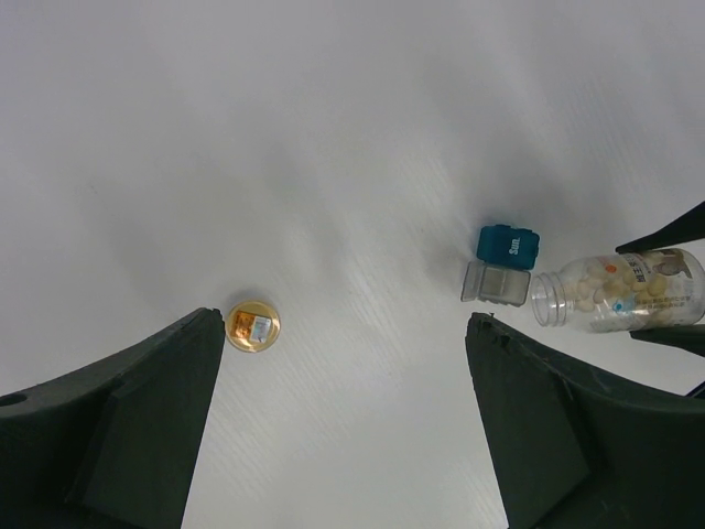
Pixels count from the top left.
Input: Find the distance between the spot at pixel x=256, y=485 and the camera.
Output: Maybe 32.6 centimetres.
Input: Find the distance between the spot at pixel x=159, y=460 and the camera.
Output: Maybe 9.9 centimetres.
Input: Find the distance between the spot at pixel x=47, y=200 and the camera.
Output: Maybe 28.5 centimetres.
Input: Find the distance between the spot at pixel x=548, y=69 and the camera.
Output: Maybe 33.4 centimetres.
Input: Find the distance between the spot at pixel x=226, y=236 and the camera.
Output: Maybe 30.6 centimetres.
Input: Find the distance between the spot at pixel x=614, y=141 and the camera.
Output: Maybe 34.9 centimetres.
